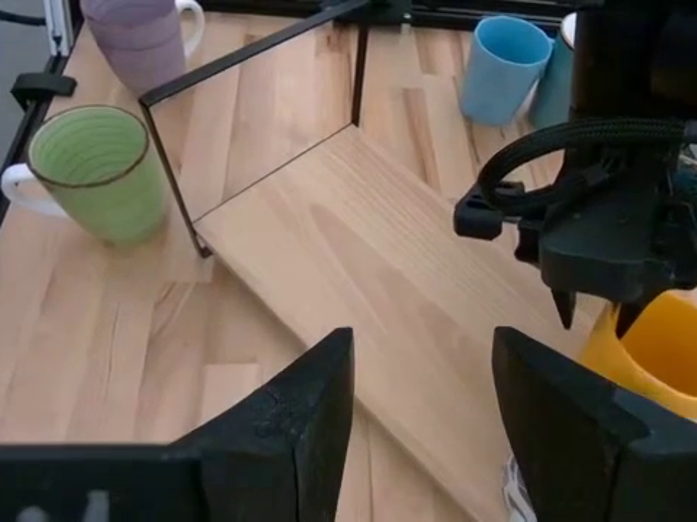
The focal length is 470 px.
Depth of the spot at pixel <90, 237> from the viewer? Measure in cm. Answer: 45.9 cm
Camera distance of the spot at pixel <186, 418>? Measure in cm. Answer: 38.0 cm
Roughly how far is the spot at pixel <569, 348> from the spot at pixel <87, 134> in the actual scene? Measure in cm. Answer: 44.2 cm
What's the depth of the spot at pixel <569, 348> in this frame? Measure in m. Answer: 0.383 m
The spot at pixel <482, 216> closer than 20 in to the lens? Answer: yes
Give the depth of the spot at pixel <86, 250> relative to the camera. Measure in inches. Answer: 17.8 in
